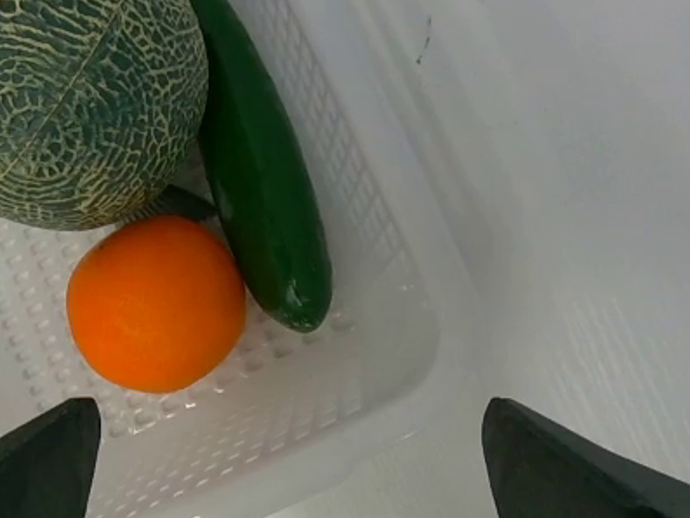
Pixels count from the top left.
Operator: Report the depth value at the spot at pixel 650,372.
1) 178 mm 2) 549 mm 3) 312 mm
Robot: 3
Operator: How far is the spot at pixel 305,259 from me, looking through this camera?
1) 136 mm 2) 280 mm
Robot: 2
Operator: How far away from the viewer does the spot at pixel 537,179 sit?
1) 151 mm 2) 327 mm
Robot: 2
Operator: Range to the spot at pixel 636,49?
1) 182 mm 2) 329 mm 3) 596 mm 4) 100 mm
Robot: 2
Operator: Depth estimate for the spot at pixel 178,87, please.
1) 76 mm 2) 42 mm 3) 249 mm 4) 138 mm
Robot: 3
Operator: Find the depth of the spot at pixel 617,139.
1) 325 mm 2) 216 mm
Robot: 1
